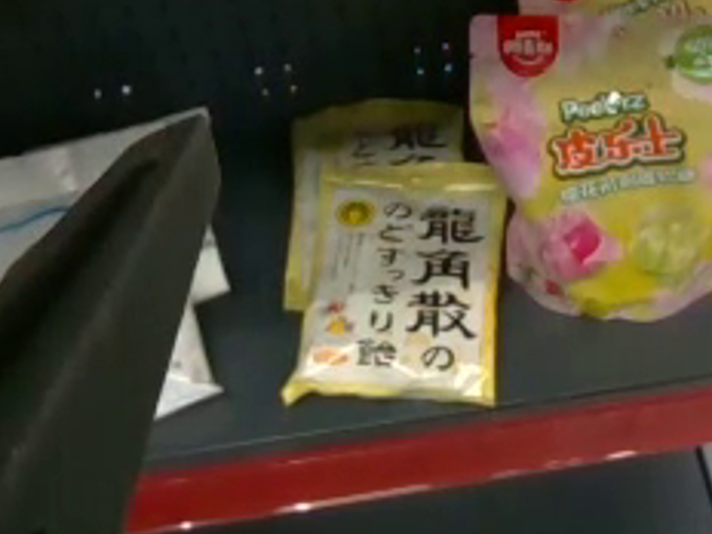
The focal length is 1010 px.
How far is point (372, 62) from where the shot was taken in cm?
80.0

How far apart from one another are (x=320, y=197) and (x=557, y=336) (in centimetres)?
19.9

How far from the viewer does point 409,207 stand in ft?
2.353

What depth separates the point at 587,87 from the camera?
0.565 metres

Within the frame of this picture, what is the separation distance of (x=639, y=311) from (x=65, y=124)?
468mm

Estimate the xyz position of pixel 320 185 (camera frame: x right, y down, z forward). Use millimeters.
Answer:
(-22, -58, 742)

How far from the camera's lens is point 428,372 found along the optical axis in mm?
639

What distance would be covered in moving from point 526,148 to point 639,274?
0.117 m

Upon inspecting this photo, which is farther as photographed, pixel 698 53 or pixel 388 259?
pixel 388 259

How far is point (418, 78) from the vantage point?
814mm

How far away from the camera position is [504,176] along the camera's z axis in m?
0.612

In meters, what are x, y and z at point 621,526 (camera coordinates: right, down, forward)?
(0.267, 0.260, 1.001)

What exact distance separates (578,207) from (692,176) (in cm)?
7.1

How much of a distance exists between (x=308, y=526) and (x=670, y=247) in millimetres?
564

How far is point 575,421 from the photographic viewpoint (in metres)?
0.634

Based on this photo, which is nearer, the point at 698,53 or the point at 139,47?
the point at 698,53

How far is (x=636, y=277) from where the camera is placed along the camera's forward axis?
0.631 metres

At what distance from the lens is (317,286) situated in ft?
2.251

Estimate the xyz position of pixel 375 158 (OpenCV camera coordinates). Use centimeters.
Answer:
(1.7, -8.0, 75.6)
